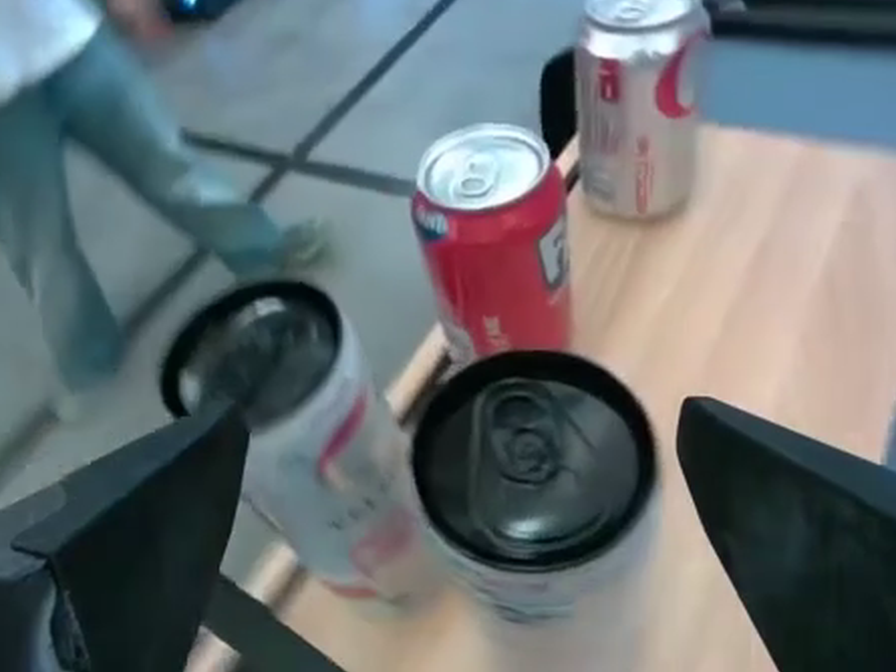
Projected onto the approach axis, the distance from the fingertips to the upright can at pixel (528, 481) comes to 2.2 cm.
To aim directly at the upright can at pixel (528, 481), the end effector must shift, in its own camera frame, down.
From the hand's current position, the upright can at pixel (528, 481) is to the right.
